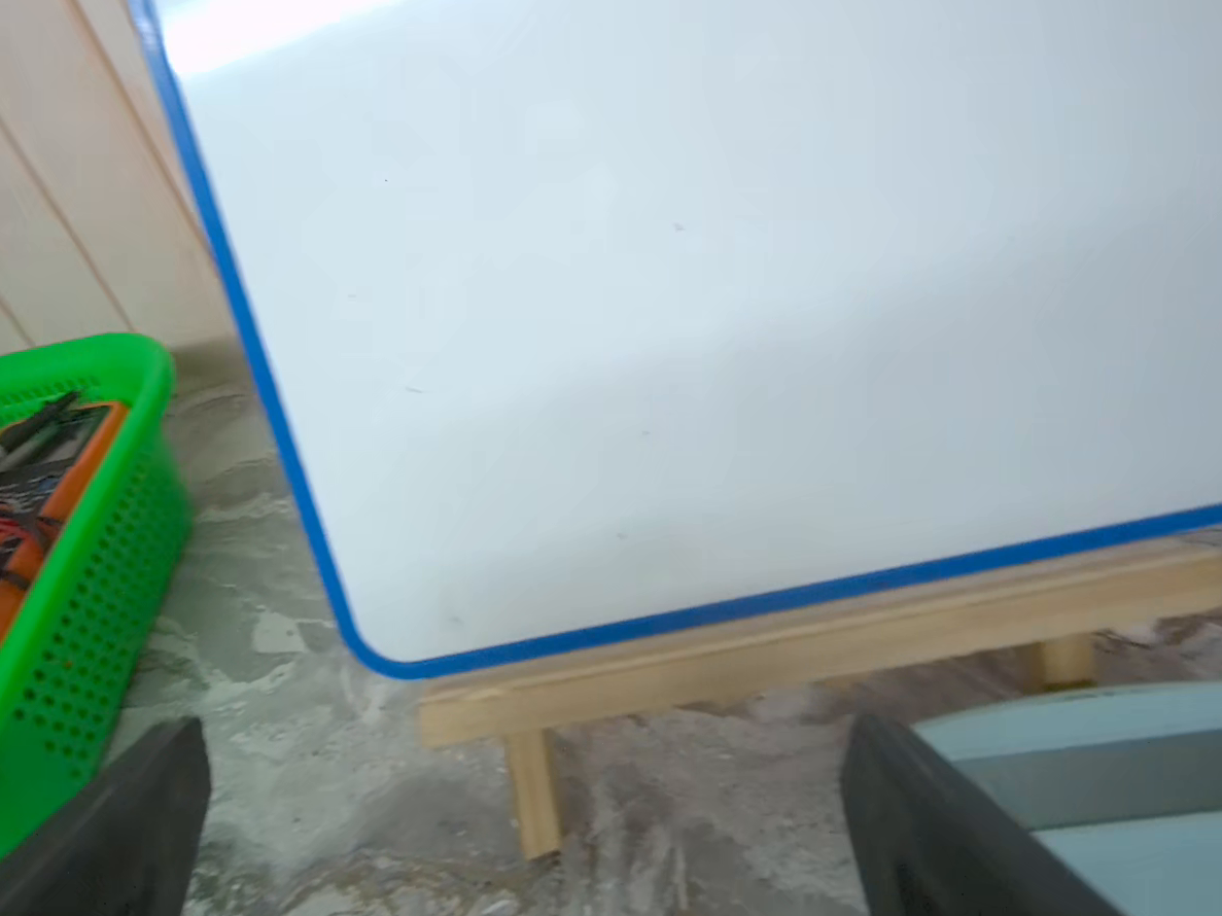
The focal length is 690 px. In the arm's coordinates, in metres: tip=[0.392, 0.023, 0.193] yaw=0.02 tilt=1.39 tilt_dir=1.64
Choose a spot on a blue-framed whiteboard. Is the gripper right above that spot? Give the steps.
Blue-framed whiteboard: pixel (761, 187)
Where the gripper would land: below the image
Error right in the image ≈ 0.061 m
Error up in the image ≈ 0.124 m
Image right, in the arm's axes = (cos(yaw), sin(yaw)) = (cos(0.02), sin(0.02)) = (1.000, 0.020)
Image up, in the arm's axes = (-sin(yaw), cos(yaw)) = (-0.020, 1.000)
Move = error right × image right + error up × image up = 0.061 × (1.000, 0.020) + 0.124 × (-0.020, 1.000) = (0.059, 0.125) m
Target = tip + move = (0.392, 0.023) + (0.059, 0.125) = (0.451, 0.148) m
Length of the move = √(0.059² + 0.125²) = 0.138 m
Lined up (within 0.02 m)? 0.138 ≥ 0.02, so no
